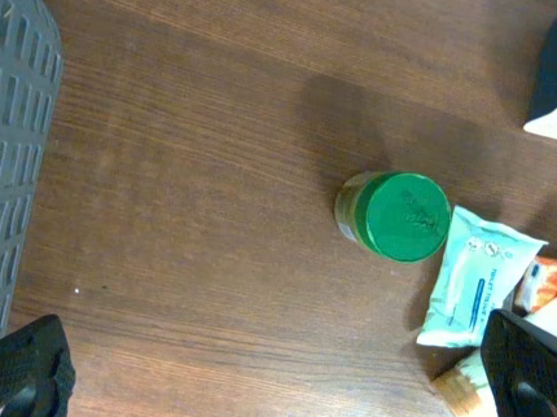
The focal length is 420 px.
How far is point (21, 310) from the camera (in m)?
0.34
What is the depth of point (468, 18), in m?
0.40
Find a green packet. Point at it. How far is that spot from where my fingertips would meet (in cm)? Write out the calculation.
Where the fingertips would meet: at (274, 336), depth ~ 9.5 cm
Green packet: at (491, 251), depth ~ 37.6 cm
Ahead = object depth - fingertip depth = 37.6 - 9.5 = 28.1 cm
Right of the fingertips ~ 19.2 cm
Down from the fingertips ~ 2.4 cm
Straight-line distance = sqrt(ahead**2 + right**2 + down**2) = sqrt(28.1**2 + 19.2**2 + 2.4**2) = 34.1 cm
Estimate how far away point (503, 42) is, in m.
0.40
